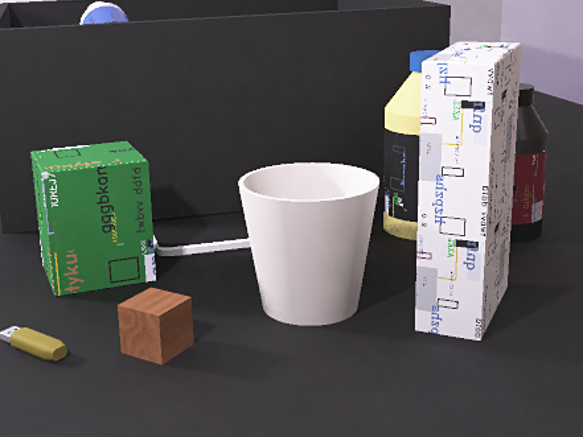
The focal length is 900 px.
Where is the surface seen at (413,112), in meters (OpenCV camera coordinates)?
(0.093, -0.081, 0.688)

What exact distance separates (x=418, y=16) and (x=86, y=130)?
30.3 centimetres

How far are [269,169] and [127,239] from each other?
0.371ft

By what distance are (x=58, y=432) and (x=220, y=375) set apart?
98 millimetres

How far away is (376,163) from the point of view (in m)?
0.816

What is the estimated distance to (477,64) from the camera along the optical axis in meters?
0.496

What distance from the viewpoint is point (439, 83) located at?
0.507m

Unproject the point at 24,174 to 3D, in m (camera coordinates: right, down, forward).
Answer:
(-0.223, -0.036, 0.737)

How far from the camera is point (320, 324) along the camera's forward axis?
1.865 ft

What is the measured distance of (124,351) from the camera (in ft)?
1.748

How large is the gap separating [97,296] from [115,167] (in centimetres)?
9.1

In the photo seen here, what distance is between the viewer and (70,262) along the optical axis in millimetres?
613

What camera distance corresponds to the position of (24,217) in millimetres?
748

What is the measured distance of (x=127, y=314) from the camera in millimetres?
523

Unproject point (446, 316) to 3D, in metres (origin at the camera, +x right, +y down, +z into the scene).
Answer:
(0.093, 0.059, 0.548)

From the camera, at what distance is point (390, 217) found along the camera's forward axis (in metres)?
0.728
